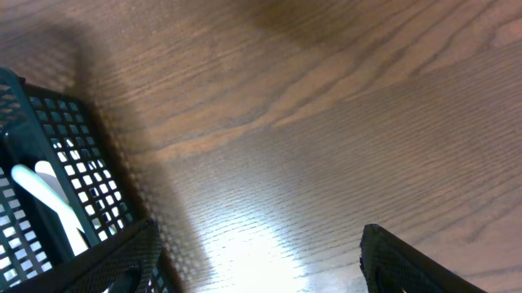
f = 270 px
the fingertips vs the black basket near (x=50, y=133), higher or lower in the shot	lower
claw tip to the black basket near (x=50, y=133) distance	8 inches
